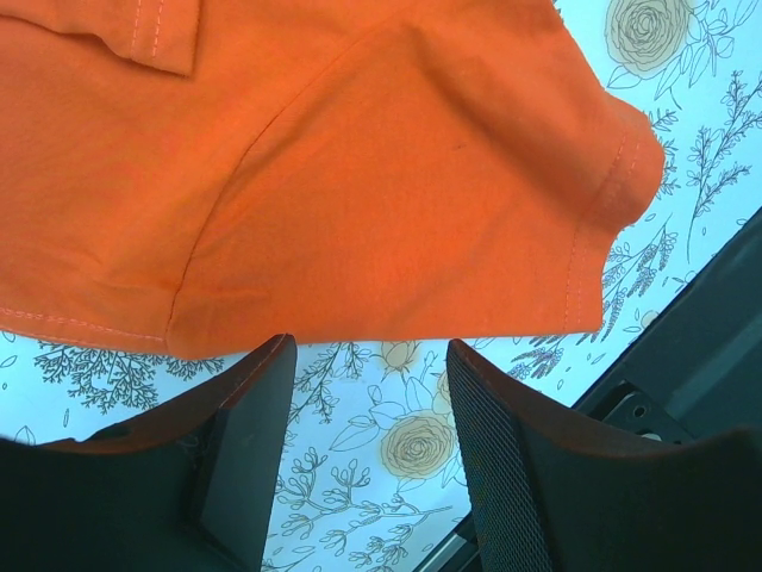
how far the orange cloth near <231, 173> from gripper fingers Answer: 84 mm.
